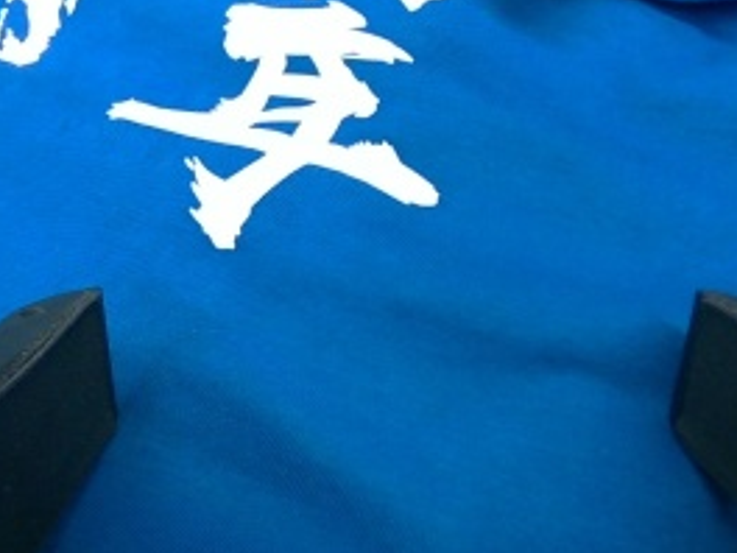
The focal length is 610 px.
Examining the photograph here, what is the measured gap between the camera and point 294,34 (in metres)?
0.121

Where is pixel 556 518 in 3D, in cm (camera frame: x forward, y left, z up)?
(8.8, -2.7, -3.4)

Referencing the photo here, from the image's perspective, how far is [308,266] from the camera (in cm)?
9.8

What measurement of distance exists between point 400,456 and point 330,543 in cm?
1.6

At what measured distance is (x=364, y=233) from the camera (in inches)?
3.94

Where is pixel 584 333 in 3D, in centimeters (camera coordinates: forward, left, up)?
(9.6, -3.3, -0.9)

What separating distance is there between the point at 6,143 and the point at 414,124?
7.5cm

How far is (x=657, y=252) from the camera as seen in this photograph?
10.1cm

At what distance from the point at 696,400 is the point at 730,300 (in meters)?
0.015

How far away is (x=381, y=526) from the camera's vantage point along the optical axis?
86mm

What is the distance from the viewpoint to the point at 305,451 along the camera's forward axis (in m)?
0.087

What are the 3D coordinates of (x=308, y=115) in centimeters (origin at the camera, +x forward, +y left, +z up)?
(11.3, 1.1, 3.0)

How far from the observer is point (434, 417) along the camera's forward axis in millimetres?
92

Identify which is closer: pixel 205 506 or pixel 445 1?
pixel 205 506

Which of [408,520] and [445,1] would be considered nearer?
[408,520]

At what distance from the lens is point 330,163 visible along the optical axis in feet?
0.353

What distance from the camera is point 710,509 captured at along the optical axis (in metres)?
0.089

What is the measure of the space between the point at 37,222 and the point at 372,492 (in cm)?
7.1

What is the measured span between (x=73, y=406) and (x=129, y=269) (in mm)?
28

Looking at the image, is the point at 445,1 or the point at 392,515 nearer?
the point at 392,515

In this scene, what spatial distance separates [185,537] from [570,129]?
0.304 ft
